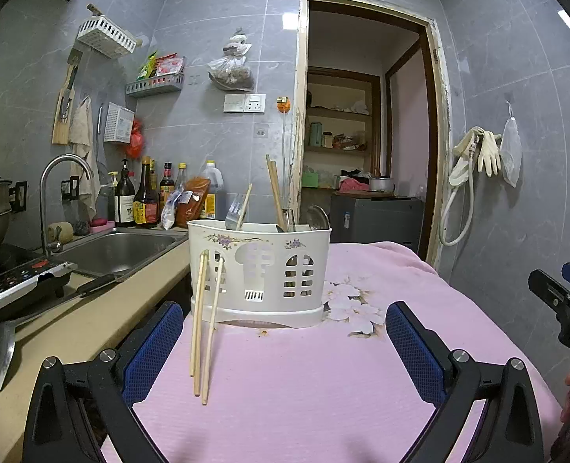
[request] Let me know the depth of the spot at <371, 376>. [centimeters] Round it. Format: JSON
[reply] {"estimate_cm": 21}
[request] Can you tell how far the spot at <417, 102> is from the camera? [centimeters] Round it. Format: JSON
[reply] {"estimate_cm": 136}
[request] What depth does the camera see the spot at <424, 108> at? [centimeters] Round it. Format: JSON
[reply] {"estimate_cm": 128}
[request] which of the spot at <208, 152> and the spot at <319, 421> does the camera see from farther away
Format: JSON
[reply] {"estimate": "spot at <208, 152>"}
